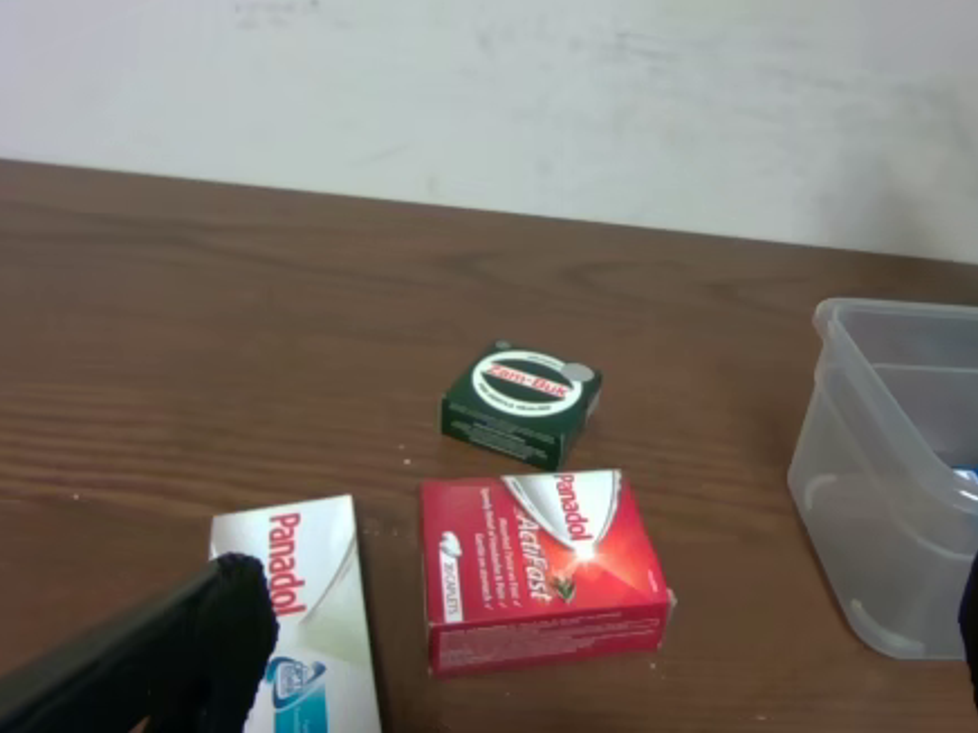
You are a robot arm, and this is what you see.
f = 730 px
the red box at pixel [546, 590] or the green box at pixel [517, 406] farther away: The green box
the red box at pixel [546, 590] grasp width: 0.09 m
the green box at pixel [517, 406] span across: 0.07 m
